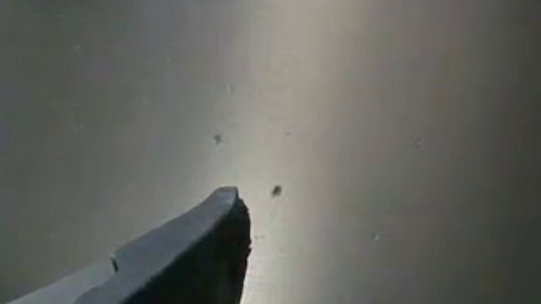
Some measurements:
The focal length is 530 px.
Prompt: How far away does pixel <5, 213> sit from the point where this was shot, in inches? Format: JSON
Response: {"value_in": 11.5}

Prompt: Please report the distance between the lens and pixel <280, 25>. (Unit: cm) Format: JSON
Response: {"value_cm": 31.6}

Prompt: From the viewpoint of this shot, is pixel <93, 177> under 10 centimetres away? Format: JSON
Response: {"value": false}

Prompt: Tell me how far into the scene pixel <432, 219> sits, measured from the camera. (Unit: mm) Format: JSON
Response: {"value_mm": 260}

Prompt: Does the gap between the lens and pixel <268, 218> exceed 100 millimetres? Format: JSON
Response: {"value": true}

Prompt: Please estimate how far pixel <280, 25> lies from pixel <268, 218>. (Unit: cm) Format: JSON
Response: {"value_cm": 11.7}

